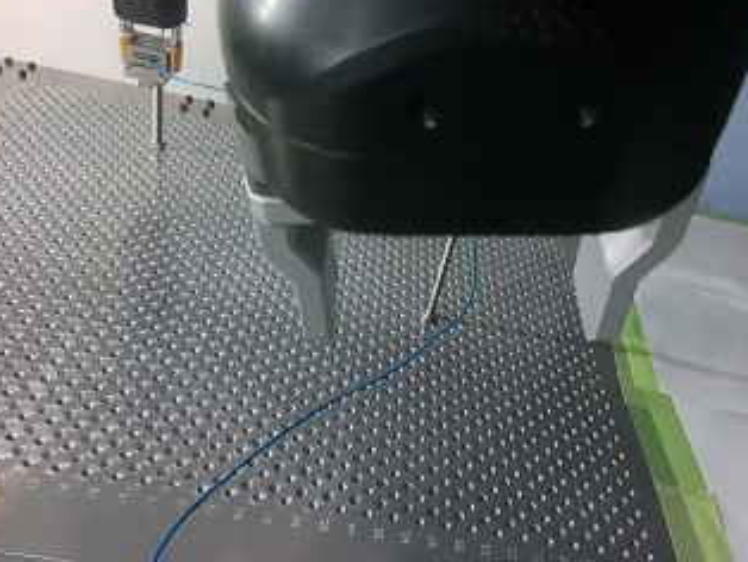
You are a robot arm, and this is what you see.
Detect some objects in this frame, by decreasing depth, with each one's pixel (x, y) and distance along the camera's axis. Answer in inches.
thin metal rod: [158, 94]; 33.2 in
thin metal rod: [437, 289]; 28.0 in
green tape: [692, 515]; 23.6 in

